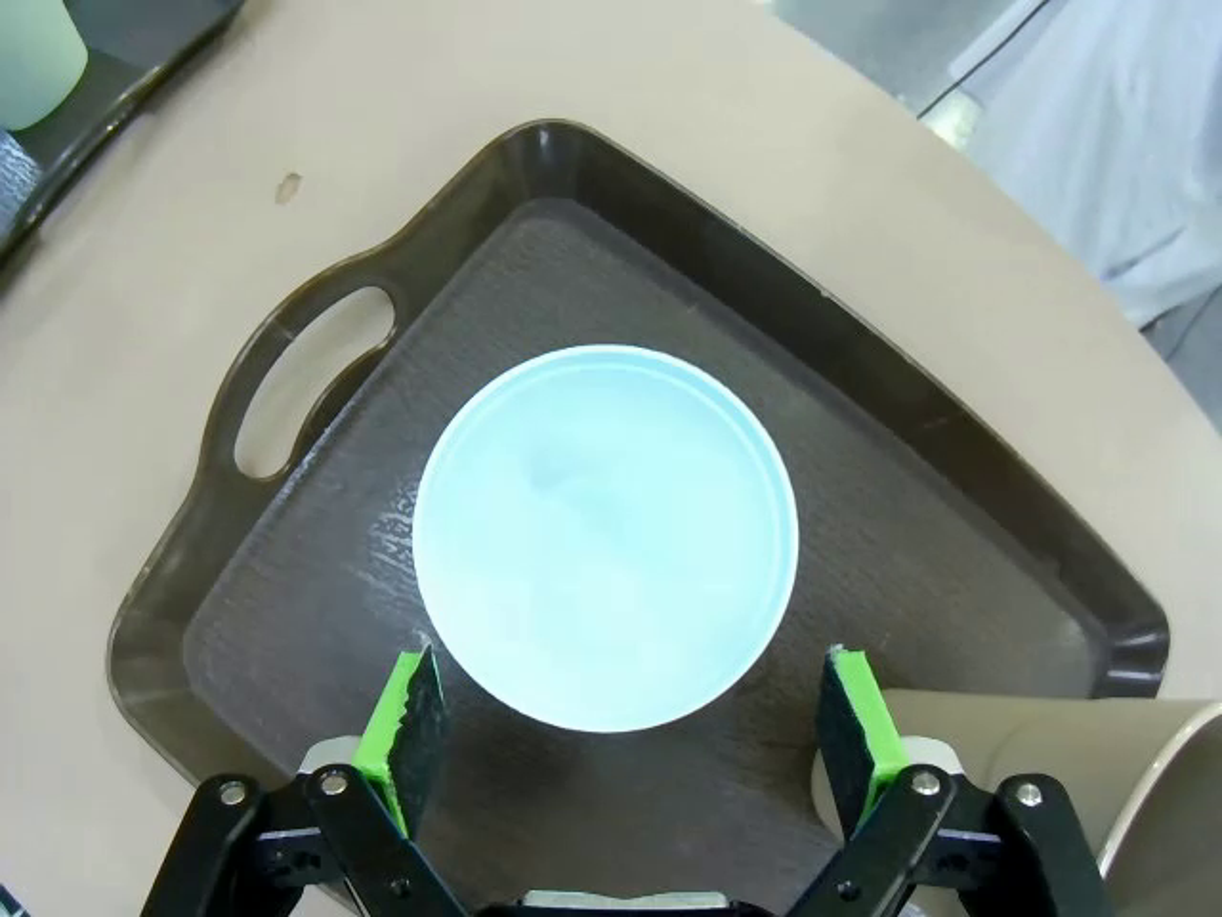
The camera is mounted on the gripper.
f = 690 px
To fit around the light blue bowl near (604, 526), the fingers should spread 11.1 cm.
